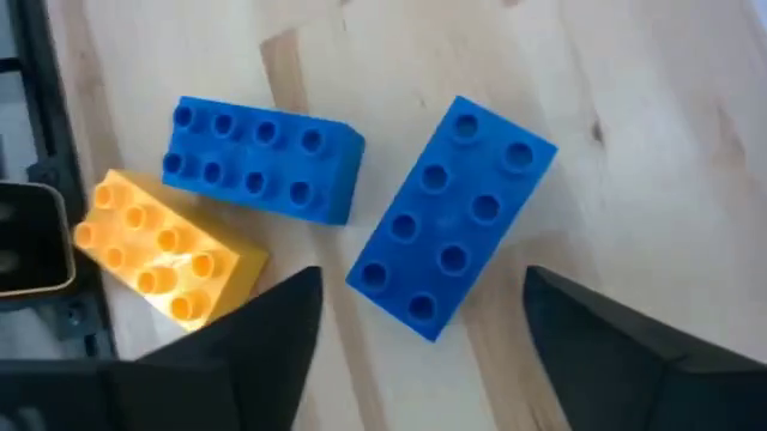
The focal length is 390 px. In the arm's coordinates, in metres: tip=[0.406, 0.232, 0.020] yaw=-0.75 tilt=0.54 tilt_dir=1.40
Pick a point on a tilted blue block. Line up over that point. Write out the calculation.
Tilted blue block: at (453, 216)
Going straight down, the gripper lands at: (426, 283)
Gap right in the image ≈ 0.010 m
Gap up in the image ≈ 0.017 m
Image right, in the arm's axes = (cos(yaw), sin(yaw)) = (cos(-0.75), sin(-0.75)) = (0.732, -0.682)
Image up, in the arm's axes = (-sin(yaw), cos(yaw)) = (0.682, 0.732)
Move = gap right × image right + gap up × image up = 0.010 × (0.732, -0.682) + 0.017 × (0.682, 0.732) = (0.019, 0.006) m
Goal = tip + move = (0.406, 0.232) + (0.019, 0.006) = (0.425, 0.238) m
Distance to move = √(0.019² + 0.006²) = 0.01992 m
Lined up already (within 0.02 m)? 0.01992 < 0.02, so yes
